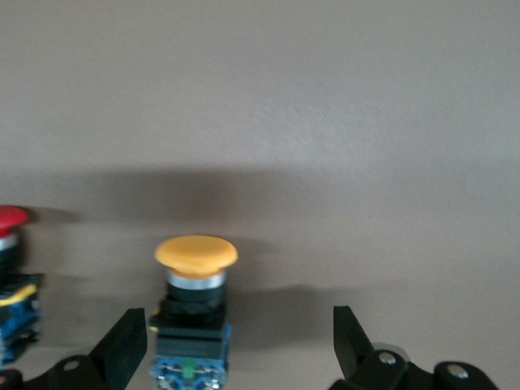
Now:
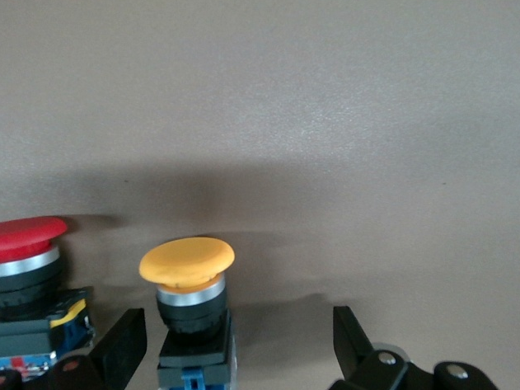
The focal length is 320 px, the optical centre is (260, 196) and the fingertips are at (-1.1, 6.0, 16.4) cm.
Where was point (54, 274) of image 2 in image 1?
[11, 258]
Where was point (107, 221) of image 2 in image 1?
[65, 216]
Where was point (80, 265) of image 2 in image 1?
[34, 253]
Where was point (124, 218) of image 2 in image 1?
[81, 215]
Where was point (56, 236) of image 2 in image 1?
[17, 224]
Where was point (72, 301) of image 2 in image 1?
[21, 285]
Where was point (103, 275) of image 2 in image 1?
[55, 265]
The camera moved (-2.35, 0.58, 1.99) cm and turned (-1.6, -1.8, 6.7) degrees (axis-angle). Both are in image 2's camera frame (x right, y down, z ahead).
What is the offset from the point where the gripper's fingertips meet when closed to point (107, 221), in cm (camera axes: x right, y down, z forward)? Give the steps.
Same point in image 1: (65, 216)
Lens distortion: small
Corrected for the turn = (65, 216) rotated by (1.6, 1.8, -6.7) degrees = (82, 228)
Shift in x = 82 - 107 = -25 px
Pixels from centre = 82 - 260 = -178 px
Depth = (focal length × move right - pixels from centre × move ahead) / shift = (320 × (-2.35) - (-178) × 1.99) / (-25) = (-752 - (-354.22)) / (-25) = -397.78 / (-25) = 15.9 cm
Right of the camera = (x - centre x) × depth / focal length = (107 - 260) × 15.9 / 320 = -7.6 cm
Down from the camera = (y - centre y) × depth / focal length = (221 - 196) × 15.9 / 320 = 1.2 cm
Offset = (right, down, depth) - fingertips = (-7.6, 1.2, 15.9) - (-1.1, 6.0, 16.4) = (-6.5, -4.8, -0.5) cm
Between the fingers? no
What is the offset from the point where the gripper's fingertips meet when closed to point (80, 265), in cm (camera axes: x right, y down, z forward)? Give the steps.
Same point in image 1: (34, 253)
Lens distortion: small
Corrected for the turn = (34, 253) rotated by (1.6, 1.8, -6.7) degrees = (57, 267)
Shift in x = 57 - 80 = -23 px
Pixels from centre = 57 - 260 = -203 px
Depth = (focal length × move right - pixels from centre × move ahead) / shift = (320 × (-2.35) - (-203) × 1.99) / (-23) = (-752 - (-403.97)) / (-23) = -348.03 / (-23) = 15.1 cm
Right of the camera = (x - centre x) × depth / focal length = (80 - 260) × 15.1 / 320 = -8.5 cm
Down from the camera = (y - centre y) × depth / focal length = (265 - 196) × 15.1 / 320 = 3.3 cm
Offset = (right, down, depth) - fingertips = (-8.5, 3.3, 15.1) - (-1.1, 6.0, 16.4) = (-7.4, -2.7, -1.3) cm
Between the fingers? no
